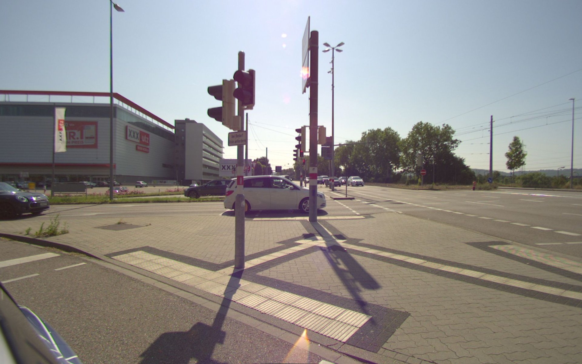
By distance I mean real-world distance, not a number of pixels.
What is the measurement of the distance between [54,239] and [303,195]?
808cm

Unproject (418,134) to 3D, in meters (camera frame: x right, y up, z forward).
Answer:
(32.10, 11.04, 73.72)

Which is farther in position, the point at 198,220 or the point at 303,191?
the point at 303,191

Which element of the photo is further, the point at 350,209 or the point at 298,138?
the point at 350,209

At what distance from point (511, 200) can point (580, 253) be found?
1243cm

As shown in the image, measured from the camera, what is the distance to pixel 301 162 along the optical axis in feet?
63.1

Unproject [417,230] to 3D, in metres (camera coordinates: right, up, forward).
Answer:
(3.31, -1.21, 7.62)

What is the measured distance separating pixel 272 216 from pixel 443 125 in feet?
229

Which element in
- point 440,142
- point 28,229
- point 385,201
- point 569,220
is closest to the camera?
point 28,229

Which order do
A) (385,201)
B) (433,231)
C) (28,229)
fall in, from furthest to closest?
(385,201), (28,229), (433,231)

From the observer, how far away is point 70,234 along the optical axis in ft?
25.6

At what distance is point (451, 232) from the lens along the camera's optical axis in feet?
23.5

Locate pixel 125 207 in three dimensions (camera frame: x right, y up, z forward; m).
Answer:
(-7.94, -1.27, 14.90)

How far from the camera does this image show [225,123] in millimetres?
4948

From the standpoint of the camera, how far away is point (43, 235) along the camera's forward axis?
7694 mm

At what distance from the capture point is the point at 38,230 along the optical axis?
840 cm

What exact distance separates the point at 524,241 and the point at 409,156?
73.4 meters

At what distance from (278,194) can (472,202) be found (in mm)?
10403

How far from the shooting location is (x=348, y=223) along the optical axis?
9.53 metres

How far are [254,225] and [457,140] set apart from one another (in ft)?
236

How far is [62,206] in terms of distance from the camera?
15.9 metres

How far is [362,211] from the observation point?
41.1ft

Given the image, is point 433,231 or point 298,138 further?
point 298,138
